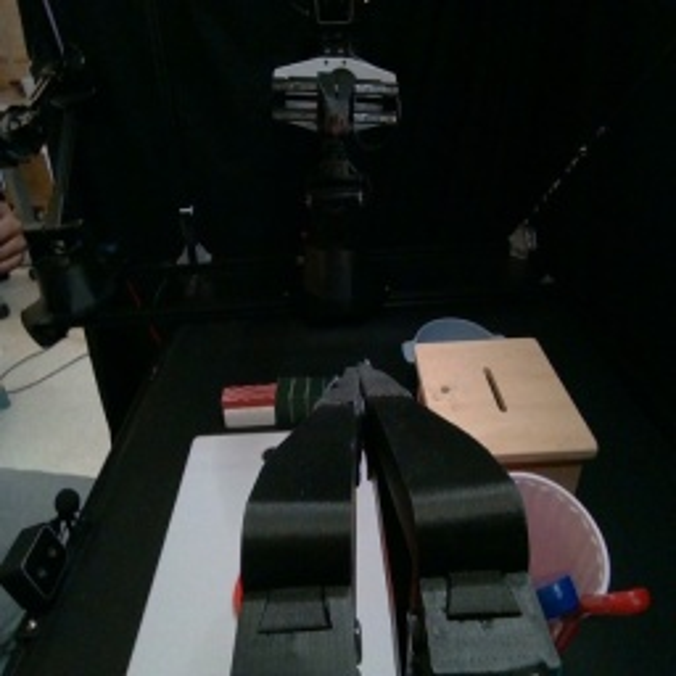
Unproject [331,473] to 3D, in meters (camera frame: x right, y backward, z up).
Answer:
(-0.001, -0.083, -0.020)

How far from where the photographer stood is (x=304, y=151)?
34.06 inches

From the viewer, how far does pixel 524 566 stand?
7.2 cm

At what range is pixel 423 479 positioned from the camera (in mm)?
80

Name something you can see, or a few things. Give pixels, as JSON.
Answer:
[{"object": "pale wooden box", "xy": [503, 397]}]

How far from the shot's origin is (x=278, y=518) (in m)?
0.07

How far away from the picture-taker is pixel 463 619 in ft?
0.22

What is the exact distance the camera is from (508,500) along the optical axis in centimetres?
7.3

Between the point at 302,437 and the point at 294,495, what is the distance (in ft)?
0.07

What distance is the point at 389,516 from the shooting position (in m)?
0.11

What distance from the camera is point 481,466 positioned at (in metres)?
0.08

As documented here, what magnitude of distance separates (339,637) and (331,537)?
0.01 metres

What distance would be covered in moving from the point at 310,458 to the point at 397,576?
3.8cm

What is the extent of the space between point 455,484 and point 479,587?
0.044 ft

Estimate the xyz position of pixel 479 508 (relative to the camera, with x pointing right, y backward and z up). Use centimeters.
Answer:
(2.5, -7.3, -2.3)
